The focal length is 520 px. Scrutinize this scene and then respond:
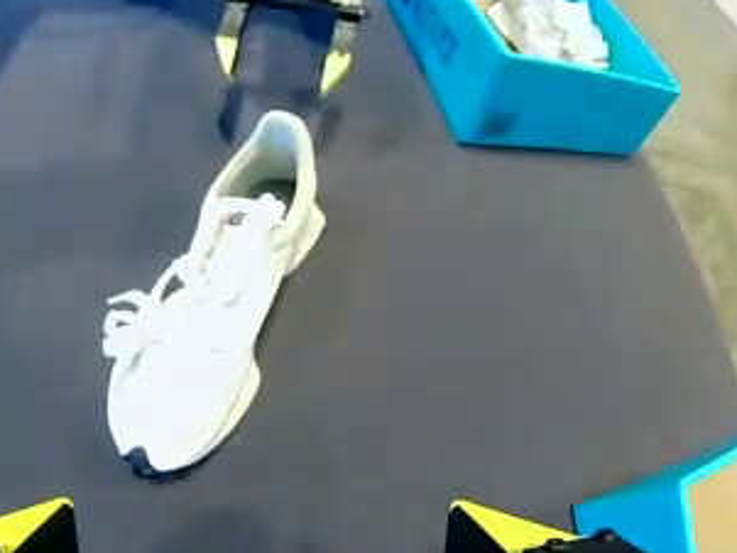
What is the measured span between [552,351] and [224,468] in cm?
32.7

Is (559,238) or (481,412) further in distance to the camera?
(559,238)

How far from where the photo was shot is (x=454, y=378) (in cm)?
44.9

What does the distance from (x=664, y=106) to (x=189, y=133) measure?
0.598m

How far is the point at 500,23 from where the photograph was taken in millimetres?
733

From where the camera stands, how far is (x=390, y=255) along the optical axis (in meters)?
0.494

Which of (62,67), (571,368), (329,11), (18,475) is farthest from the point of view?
(62,67)

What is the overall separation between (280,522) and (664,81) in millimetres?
686

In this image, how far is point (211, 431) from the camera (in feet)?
1.137

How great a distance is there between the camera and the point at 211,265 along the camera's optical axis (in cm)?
37.2

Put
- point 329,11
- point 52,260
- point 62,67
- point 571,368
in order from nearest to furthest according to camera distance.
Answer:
point 52,260
point 329,11
point 571,368
point 62,67

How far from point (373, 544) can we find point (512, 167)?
0.442 m

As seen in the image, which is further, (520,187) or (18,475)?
(520,187)

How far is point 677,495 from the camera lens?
0.296 m

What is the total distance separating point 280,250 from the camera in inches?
15.54

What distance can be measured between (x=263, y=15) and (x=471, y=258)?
438 mm

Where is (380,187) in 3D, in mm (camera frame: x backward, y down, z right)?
(-532, -93, 14)

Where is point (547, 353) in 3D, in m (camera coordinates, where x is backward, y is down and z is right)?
(-0.486, 0.072, 0.179)

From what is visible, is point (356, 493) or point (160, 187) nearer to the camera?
point (356, 493)

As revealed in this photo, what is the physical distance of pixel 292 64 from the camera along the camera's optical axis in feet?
1.973

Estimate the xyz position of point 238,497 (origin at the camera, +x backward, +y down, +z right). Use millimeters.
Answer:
(-357, 168, -94)

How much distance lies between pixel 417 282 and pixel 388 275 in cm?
2.9

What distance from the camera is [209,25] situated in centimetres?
61.3
